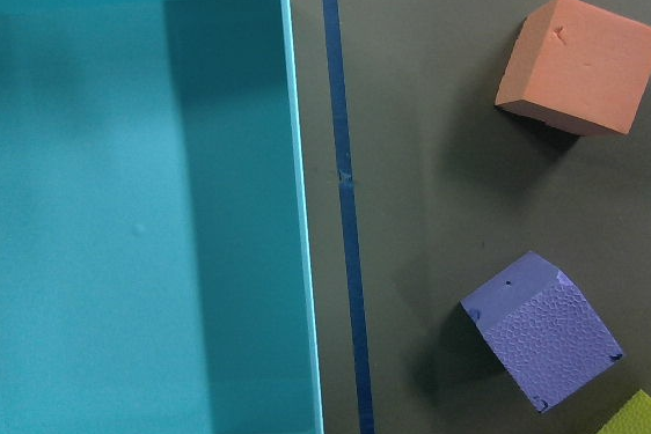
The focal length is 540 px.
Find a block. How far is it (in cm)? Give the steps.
Location: (583, 59)
Endpoints: (514, 45), (643, 91)
Size in pixels = sqrt((643 - 514)^2 + (91 - 45)^2) = 137 px
Actual size ≈ 8.0 cm
Distance from the camera = focal length * actual size / size in pixels = 540 * 8.0 / 137 = 31.5 cm
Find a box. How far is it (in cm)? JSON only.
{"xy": [134, 308], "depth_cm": 37.0}
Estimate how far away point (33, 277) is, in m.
0.370
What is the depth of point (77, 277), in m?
0.369
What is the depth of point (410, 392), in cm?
37.4
